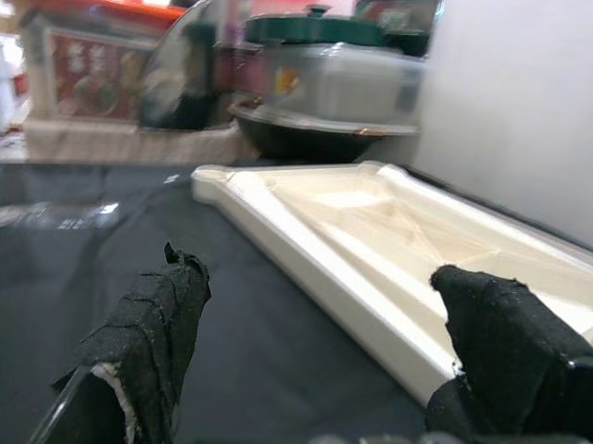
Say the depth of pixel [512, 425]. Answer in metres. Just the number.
0.072
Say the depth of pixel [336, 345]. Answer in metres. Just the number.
0.280
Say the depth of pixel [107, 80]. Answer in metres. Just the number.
0.795
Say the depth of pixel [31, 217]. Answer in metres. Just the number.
0.387
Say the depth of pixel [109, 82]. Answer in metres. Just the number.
0.798
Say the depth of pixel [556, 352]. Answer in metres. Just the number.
0.062
